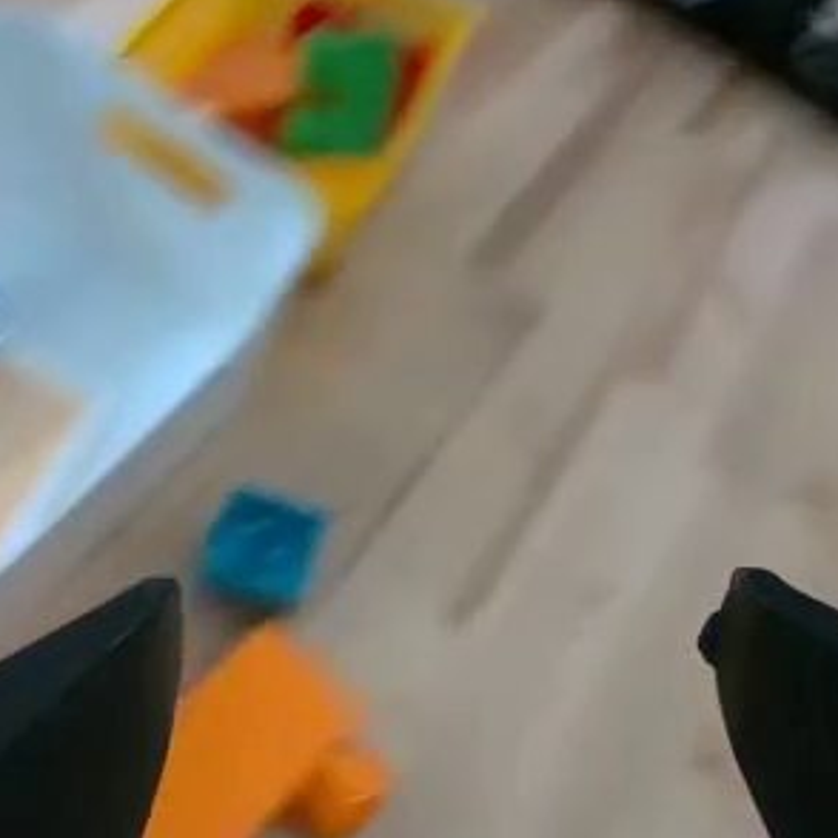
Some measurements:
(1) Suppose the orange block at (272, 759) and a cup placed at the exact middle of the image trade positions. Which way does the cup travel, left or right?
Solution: Left
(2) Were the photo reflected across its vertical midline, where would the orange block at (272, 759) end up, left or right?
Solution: Right
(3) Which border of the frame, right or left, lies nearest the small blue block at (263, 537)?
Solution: Left
